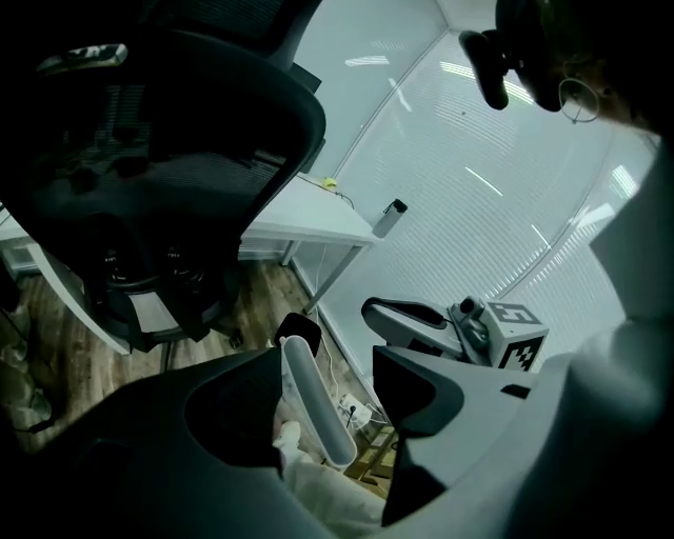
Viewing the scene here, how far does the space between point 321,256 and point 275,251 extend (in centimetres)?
45.5

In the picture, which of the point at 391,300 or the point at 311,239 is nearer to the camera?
the point at 391,300

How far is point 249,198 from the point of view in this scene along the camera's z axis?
0.770 feet

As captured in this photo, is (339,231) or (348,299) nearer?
(339,231)

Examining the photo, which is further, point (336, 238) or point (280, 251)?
point (280, 251)

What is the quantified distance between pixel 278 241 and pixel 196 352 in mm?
1002

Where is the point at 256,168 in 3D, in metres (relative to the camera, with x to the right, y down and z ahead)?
(-0.110, -0.146, 0.190)

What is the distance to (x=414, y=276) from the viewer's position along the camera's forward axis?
0.770 metres

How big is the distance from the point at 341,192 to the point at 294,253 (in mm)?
688

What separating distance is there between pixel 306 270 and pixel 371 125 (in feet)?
3.914

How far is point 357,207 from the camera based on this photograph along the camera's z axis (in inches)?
37.94

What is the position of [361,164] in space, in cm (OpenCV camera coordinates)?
(18.0, -69.0, 90.8)

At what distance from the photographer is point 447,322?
0.493 feet

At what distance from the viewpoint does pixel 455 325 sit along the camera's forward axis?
14.4 centimetres

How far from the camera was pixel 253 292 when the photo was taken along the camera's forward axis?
107.8 centimetres

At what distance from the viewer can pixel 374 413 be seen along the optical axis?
0.837 metres

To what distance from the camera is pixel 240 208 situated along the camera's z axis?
0.818 ft

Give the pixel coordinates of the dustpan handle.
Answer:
(317, 405)
